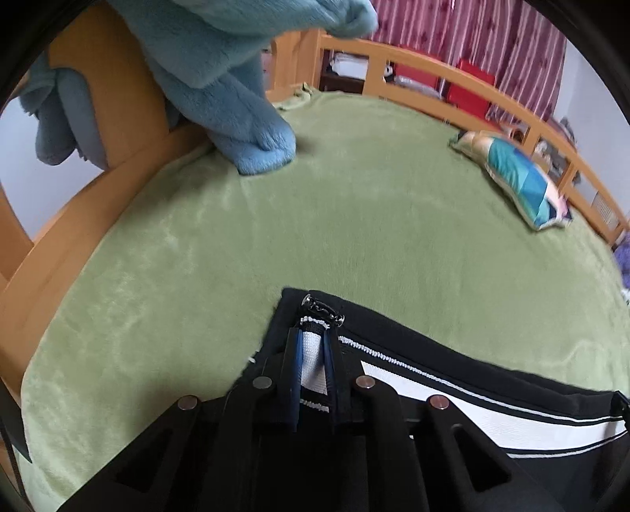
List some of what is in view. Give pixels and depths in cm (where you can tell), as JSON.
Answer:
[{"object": "light blue fleece blanket", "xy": [236, 79], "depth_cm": 24.9}, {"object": "black pants", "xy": [453, 366], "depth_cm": 14.5}, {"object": "wooden bed rail", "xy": [79, 205]}]

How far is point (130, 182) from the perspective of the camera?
241 mm

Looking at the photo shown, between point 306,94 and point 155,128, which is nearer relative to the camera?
point 155,128

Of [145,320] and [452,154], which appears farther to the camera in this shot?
[452,154]

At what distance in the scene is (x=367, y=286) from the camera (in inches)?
8.41

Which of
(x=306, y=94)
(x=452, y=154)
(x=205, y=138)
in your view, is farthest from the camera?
(x=306, y=94)

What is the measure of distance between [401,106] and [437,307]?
78.1cm

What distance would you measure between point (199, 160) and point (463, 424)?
1.326 feet

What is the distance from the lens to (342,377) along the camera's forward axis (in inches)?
3.15

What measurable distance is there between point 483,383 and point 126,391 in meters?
0.269

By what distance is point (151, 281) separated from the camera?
0.186m

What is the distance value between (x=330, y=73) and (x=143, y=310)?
1.754 m

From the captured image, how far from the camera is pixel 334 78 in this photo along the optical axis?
1.210 m

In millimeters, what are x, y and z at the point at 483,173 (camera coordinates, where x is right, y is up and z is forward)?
(430, 251, 454)

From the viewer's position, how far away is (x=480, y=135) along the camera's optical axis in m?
0.450

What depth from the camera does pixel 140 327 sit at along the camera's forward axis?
158 mm

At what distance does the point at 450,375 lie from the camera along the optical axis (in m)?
0.141

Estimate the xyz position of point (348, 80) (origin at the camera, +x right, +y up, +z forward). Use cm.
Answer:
(23.7, 125.4, 118.7)
